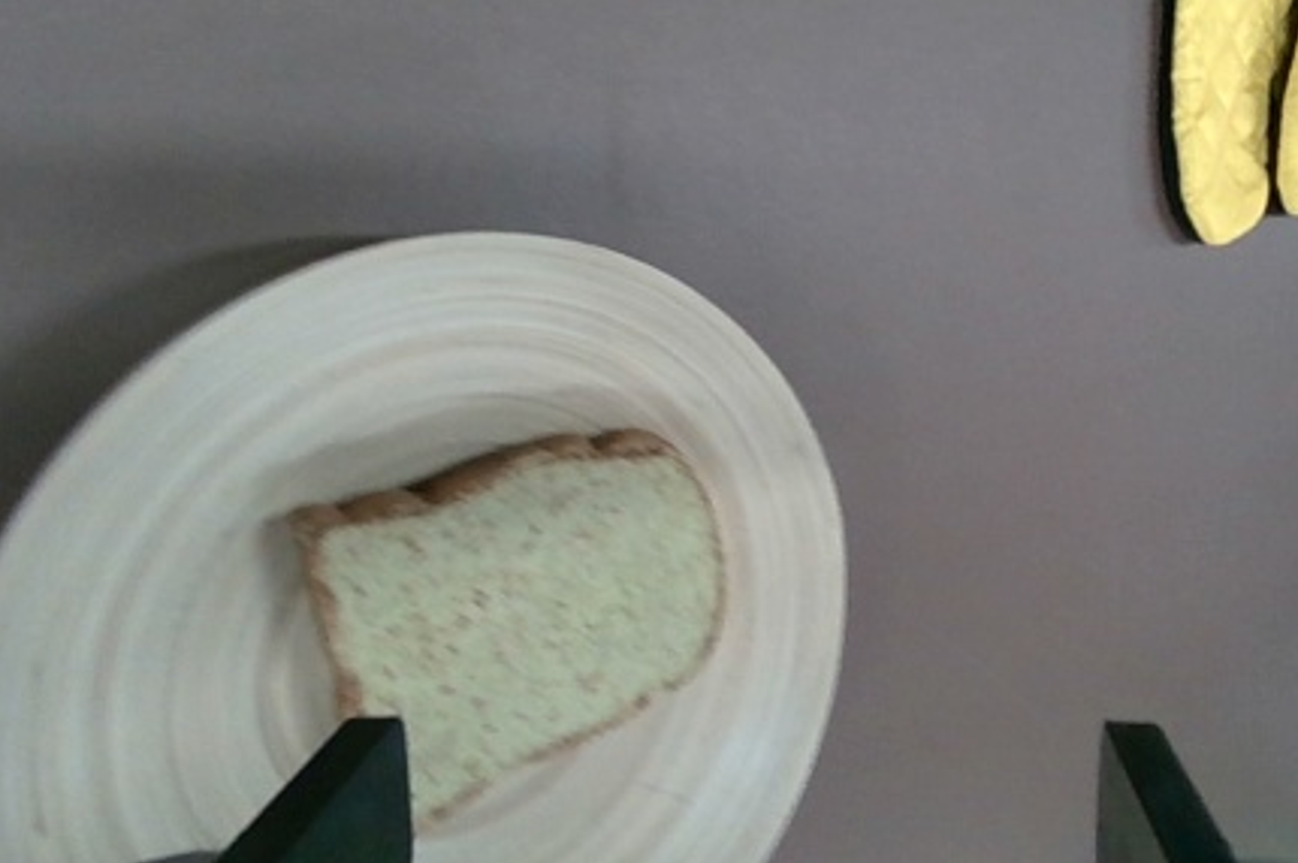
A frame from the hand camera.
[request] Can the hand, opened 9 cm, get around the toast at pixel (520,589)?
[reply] no
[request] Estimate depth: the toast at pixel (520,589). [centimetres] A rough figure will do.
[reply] Estimated at 40 cm.
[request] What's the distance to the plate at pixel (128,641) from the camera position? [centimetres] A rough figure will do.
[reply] 33 cm.
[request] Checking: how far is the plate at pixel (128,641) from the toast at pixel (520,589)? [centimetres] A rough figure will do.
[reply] I'd say 12 cm.
